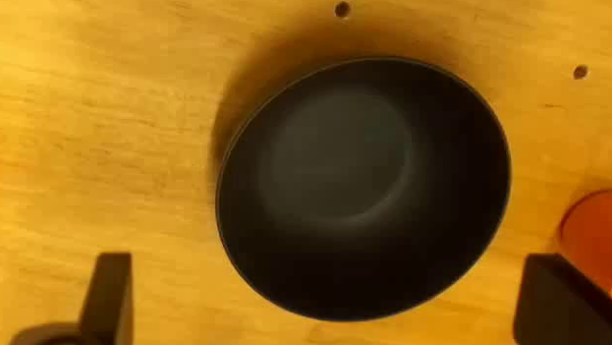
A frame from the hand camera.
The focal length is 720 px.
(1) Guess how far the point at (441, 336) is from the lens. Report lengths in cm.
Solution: 56.3
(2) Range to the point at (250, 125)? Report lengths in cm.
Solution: 41.3
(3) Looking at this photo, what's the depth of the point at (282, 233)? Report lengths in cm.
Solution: 48.3
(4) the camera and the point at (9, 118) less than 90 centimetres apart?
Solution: Yes
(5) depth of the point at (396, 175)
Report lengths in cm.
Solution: 49.0
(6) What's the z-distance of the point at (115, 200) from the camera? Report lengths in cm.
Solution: 46.9
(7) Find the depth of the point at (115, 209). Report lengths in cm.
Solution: 47.2
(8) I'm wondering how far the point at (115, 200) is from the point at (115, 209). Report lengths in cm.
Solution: 0.8
